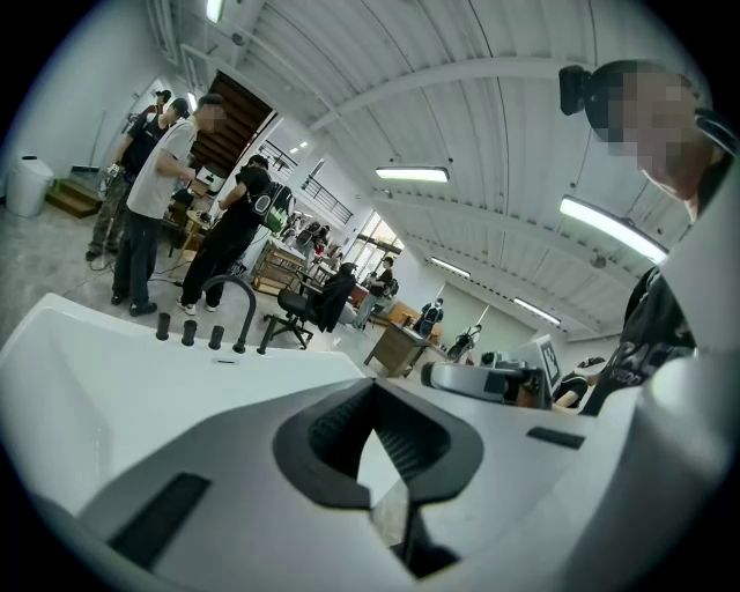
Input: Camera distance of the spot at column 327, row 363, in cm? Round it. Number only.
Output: 85
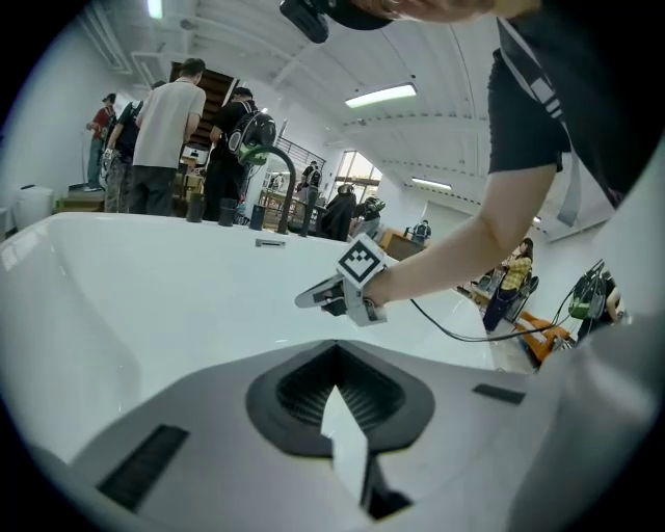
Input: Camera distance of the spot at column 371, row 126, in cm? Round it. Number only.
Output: 237
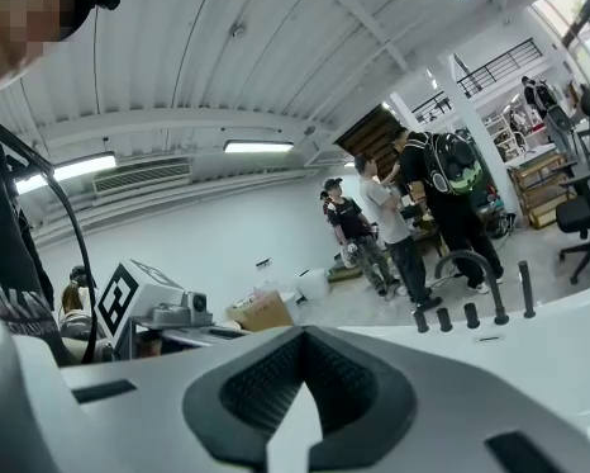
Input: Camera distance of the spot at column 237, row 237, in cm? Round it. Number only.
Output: 300
